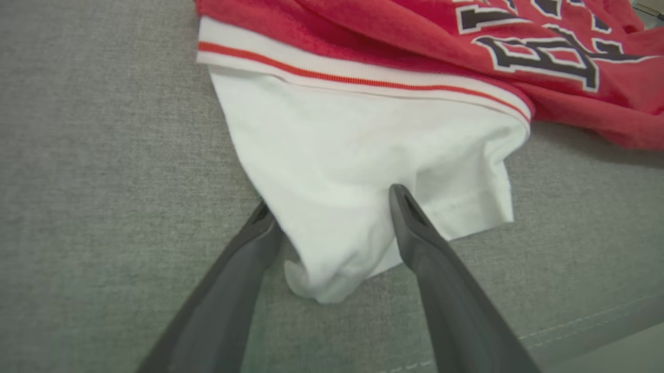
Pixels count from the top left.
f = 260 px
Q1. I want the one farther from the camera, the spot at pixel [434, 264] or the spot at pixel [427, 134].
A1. the spot at pixel [427, 134]

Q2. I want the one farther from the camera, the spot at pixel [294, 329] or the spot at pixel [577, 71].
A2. the spot at pixel [577, 71]

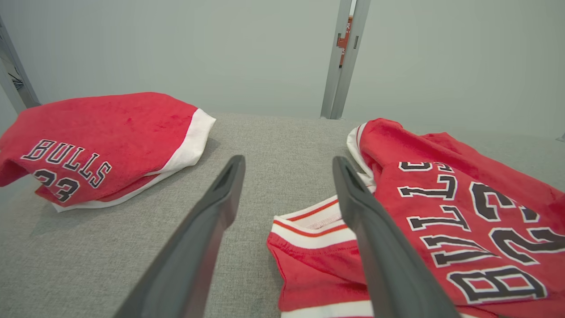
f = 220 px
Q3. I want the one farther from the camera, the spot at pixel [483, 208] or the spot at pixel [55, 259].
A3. the spot at pixel [483, 208]

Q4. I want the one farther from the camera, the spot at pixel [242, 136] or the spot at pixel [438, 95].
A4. the spot at pixel [438, 95]

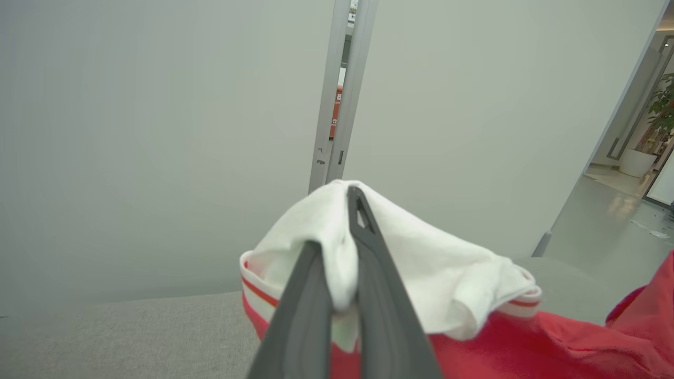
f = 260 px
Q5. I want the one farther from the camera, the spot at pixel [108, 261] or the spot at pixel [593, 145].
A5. the spot at pixel [593, 145]

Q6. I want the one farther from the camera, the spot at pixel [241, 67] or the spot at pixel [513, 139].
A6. the spot at pixel [513, 139]

